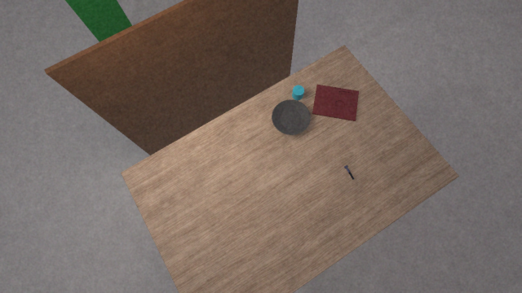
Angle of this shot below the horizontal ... 71 degrees
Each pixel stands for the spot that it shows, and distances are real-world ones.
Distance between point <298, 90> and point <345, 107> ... 7.6in
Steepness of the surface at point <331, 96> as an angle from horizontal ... 0 degrees
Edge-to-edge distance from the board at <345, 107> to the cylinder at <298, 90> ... 1.8in
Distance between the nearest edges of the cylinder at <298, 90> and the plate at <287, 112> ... 0.5in
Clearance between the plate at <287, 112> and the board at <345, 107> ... 0.7in
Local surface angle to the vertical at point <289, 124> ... 88 degrees
